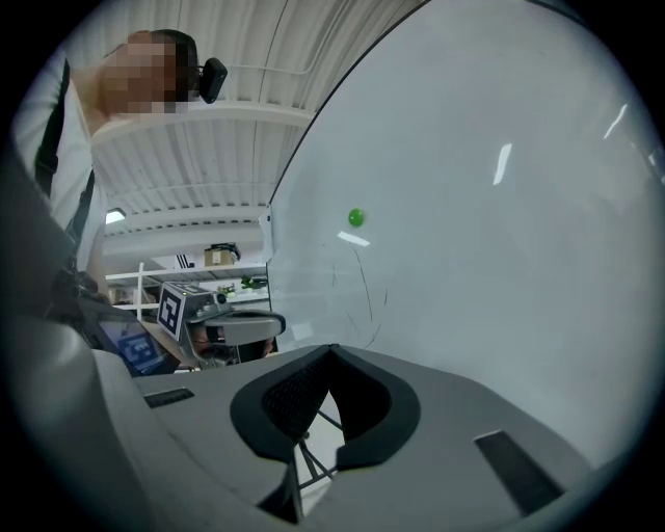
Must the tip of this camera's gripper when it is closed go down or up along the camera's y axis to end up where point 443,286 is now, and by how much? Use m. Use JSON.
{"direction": "up", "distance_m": 0.028}

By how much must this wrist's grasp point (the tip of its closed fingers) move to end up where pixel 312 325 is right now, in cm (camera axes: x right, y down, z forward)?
(-4.7, 11.0, 29.6)

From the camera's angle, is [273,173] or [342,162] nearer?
[342,162]

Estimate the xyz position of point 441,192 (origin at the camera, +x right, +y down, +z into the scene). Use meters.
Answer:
(0.132, -0.088, 0.159)

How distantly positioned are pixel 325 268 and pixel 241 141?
192.7 cm

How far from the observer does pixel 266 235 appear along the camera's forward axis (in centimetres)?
75.6

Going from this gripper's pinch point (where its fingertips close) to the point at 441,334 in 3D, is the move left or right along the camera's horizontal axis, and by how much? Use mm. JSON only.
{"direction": "right", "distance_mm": 138}

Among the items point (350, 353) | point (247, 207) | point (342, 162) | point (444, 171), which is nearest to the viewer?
point (350, 353)

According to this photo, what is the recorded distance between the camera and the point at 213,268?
1.75 m

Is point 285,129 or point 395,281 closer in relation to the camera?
point 395,281

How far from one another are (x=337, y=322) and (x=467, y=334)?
234mm

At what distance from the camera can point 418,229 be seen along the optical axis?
0.19 m

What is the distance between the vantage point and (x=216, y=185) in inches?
68.47

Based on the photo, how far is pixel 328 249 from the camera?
0.34 metres

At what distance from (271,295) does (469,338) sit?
0.74 metres

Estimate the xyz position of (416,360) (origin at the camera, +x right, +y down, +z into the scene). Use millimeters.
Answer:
(114, 130, 180)

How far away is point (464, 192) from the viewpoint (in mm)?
136

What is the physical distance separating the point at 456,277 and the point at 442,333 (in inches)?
2.70

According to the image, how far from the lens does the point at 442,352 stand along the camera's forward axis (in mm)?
155

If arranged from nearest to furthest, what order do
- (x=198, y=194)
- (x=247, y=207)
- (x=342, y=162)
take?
(x=342, y=162) < (x=198, y=194) < (x=247, y=207)

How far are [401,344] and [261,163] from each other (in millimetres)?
2235

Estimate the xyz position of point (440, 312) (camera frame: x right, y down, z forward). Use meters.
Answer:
(0.128, 0.057, 0.162)

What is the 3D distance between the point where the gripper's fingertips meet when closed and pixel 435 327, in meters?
0.15

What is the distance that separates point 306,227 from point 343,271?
0.643ft

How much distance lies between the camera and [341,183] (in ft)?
1.01

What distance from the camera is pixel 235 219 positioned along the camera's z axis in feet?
8.09
